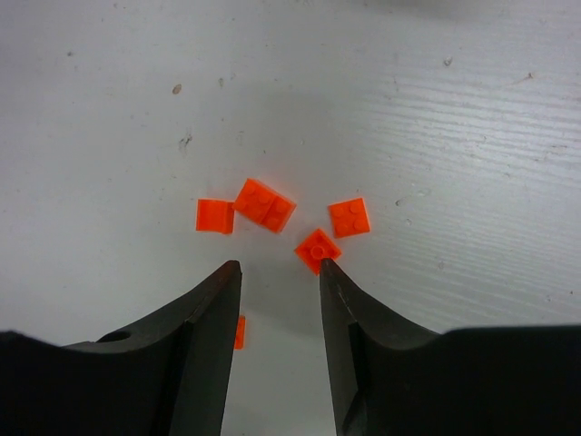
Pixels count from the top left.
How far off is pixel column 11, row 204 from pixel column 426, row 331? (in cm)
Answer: 24.2 centimeters.
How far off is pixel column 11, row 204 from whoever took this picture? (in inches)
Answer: 8.4 inches.
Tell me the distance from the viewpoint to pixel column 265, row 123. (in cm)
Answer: 17.3 centimeters.
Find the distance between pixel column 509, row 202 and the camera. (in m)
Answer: 0.150 meters.
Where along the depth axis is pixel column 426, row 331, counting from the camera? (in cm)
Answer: 7.6 centimeters.
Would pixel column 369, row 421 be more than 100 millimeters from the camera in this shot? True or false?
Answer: False.
